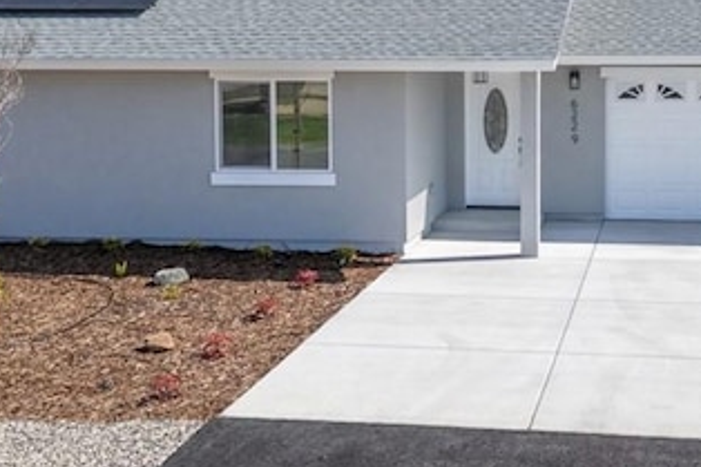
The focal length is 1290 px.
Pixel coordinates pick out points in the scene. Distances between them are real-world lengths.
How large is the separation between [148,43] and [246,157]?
179 cm

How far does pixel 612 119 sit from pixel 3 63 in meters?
8.30

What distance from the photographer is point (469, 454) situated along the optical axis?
7586 millimetres

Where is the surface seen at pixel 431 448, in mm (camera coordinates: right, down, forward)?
(486, 1277, 7740)

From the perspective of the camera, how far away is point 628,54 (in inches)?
671

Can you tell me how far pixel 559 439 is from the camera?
7873 mm

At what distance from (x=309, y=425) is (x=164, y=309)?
4.16 meters

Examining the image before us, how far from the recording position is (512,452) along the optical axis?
300 inches

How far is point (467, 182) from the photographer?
1864 centimetres

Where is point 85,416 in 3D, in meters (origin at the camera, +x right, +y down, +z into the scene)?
(-1.74, 1.20, 8.49)

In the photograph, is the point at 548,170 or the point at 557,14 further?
the point at 548,170

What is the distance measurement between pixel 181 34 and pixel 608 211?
6492mm

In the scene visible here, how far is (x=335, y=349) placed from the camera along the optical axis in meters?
10.4

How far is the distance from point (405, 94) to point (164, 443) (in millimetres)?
7945

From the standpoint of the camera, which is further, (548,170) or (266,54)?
(548,170)

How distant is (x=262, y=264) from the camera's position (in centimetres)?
1450

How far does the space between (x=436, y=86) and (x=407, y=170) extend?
271 centimetres

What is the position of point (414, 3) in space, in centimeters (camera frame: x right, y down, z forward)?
(80, -289, 1610)

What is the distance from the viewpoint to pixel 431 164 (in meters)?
17.0

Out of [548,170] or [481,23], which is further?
[548,170]

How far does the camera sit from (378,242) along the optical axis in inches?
598
